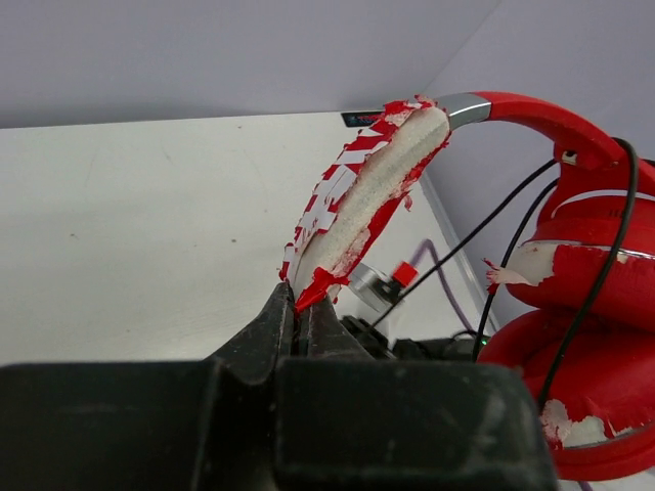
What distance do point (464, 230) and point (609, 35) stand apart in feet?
1.242

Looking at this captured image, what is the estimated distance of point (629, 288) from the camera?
0.141 metres

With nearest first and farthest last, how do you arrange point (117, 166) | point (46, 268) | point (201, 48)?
point (46, 268) → point (201, 48) → point (117, 166)

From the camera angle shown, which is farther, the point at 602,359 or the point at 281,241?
the point at 281,241

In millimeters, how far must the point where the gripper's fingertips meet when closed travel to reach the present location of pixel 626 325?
124

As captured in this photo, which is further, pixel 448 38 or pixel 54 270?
pixel 448 38

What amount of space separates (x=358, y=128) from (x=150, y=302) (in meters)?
0.492

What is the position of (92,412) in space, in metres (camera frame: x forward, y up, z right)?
(0.032, -0.013, -0.018)

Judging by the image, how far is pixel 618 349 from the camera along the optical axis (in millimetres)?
150

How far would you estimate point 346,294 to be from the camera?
63.1 cm

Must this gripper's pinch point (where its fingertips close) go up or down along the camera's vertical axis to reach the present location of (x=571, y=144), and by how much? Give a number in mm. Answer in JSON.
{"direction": "up", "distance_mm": 56}

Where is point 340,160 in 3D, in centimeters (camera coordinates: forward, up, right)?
(12.0, 2.7, 0.6)

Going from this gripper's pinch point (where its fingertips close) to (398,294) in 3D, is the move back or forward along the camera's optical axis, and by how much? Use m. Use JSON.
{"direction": "forward", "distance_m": 0.225}

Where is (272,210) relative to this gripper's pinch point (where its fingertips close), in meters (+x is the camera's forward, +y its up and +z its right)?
(0.489, 0.079, -0.069)

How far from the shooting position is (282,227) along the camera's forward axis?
2.077ft

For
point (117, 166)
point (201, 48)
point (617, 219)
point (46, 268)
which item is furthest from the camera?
point (117, 166)

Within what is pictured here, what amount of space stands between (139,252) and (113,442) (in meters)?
0.556

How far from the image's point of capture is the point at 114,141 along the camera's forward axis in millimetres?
579

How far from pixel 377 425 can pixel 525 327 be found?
0.568ft

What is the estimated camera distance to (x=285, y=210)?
0.647m

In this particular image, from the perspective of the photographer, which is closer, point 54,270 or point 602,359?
point 602,359

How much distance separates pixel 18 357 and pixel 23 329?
0.031 meters

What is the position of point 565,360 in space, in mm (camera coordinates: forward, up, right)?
(159, -44, 98)

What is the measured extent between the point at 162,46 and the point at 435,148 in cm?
51.2

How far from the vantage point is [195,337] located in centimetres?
52.7

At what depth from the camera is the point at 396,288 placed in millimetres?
373

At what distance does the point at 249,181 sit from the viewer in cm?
64.1
